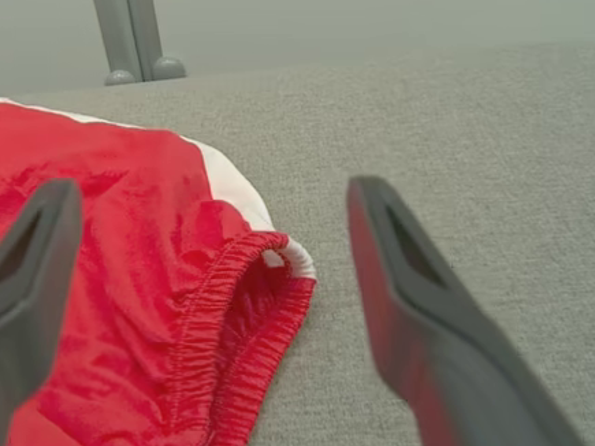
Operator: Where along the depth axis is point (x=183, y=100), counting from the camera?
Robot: 17.2 in
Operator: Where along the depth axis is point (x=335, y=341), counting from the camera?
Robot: 10.6 in
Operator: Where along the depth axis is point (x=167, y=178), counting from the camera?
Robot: 11.9 in
